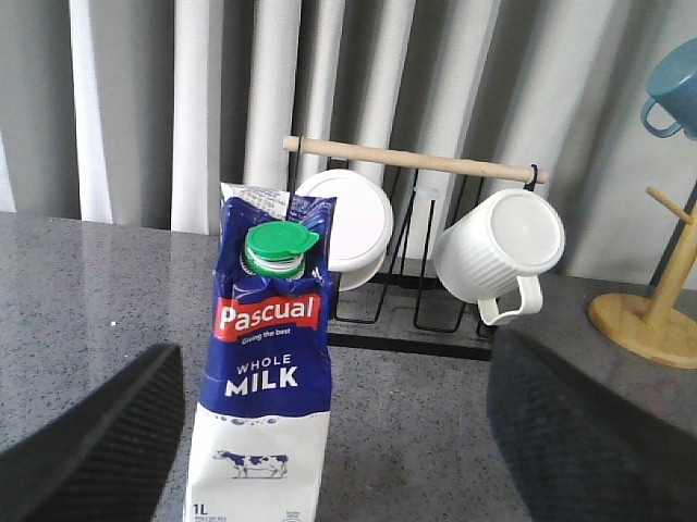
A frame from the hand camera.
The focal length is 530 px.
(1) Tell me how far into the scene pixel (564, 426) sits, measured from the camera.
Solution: ~8.2 centimetres
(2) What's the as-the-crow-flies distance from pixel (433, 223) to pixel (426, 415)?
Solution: ~28.8 centimetres
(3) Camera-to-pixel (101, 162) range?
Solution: ~61.0 centimetres
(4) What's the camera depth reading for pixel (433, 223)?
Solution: ~67.0 centimetres
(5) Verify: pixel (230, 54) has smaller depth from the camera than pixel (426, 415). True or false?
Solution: false
